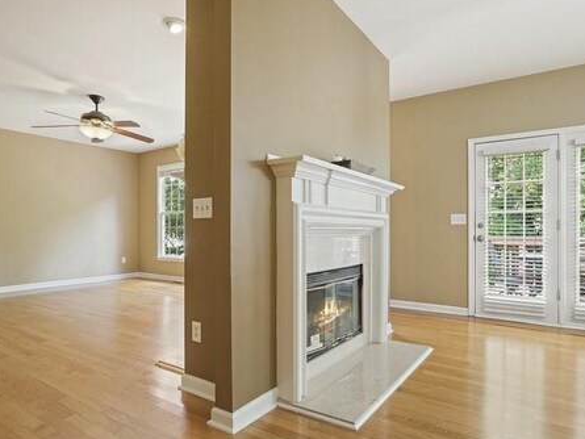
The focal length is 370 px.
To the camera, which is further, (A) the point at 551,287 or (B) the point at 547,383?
(A) the point at 551,287

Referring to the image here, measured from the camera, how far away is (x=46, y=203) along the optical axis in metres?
6.56

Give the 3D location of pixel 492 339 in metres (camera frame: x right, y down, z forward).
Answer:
(1.86, 1.12, 3.40)

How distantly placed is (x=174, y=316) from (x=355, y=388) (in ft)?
8.83

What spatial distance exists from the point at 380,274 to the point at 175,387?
186 centimetres

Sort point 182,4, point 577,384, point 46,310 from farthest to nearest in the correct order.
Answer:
point 46,310, point 182,4, point 577,384

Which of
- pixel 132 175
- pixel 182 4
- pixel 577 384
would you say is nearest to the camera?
pixel 577 384

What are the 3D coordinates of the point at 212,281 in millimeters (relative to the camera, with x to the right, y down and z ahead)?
(-479, 375, 2177)

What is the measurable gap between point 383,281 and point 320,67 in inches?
72.4

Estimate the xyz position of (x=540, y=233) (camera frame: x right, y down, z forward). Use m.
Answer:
(2.69, 0.15, 3.99)

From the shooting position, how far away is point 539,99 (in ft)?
13.4

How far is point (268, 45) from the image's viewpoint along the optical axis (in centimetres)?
223

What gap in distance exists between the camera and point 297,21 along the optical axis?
251cm

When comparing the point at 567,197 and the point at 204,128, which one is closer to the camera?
the point at 204,128

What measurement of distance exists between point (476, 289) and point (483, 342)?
1.12 metres

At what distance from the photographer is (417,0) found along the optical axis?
290 centimetres

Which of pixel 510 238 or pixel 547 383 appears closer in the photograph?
pixel 547 383

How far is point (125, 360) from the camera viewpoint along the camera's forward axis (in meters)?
2.84

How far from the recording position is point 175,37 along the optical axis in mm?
3417

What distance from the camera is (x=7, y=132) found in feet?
20.0

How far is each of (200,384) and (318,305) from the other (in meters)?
0.93

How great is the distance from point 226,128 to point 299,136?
0.66 metres

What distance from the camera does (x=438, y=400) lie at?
7.16 ft
